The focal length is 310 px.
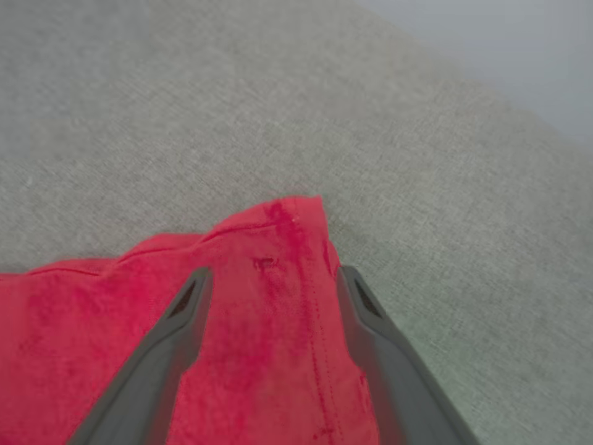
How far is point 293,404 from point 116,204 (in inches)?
4.90

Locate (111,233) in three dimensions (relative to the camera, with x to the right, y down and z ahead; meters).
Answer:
(-0.091, 0.006, 0.144)

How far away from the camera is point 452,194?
17.1cm

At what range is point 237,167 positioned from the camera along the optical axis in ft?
0.53

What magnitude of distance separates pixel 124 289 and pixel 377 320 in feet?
0.34

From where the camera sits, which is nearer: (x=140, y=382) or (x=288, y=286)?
(x=140, y=382)

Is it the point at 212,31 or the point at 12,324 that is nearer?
the point at 12,324

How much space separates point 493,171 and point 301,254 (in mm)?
121

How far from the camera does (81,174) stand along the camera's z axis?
149 millimetres

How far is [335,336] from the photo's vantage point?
0.433 feet

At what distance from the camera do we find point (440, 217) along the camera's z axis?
0.17 m

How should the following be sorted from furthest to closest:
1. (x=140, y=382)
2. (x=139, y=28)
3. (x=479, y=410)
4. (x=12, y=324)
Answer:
(x=139, y=28), (x=479, y=410), (x=12, y=324), (x=140, y=382)

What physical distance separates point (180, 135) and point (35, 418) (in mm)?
143

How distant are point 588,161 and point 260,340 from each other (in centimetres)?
21.9

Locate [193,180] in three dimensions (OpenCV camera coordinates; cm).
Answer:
(-5.4, -2.2, 15.6)

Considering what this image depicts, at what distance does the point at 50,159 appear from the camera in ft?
0.49

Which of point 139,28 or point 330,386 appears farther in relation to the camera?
point 139,28

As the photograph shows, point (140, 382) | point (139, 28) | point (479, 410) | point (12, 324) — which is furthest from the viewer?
point (139, 28)

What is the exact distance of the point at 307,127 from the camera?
17.2 cm

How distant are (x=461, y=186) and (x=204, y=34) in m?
0.17

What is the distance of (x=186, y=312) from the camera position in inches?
3.12

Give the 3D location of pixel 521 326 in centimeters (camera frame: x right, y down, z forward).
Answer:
(10.8, 5.0, 15.5)

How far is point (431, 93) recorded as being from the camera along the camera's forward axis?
0.19 metres
